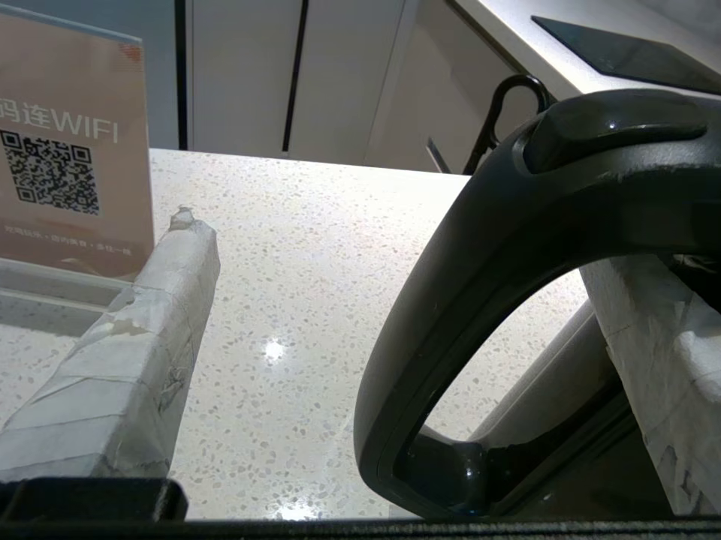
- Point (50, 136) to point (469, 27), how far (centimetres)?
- 117.0 centimeters
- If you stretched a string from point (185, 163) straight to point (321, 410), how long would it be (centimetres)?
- 25.9 centimeters
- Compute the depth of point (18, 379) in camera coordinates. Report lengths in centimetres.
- 24.5 centimeters
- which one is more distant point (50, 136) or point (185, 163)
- Point (185, 163)
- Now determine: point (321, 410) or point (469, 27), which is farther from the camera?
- Point (469, 27)
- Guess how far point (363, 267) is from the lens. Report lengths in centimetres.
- 36.8 centimeters
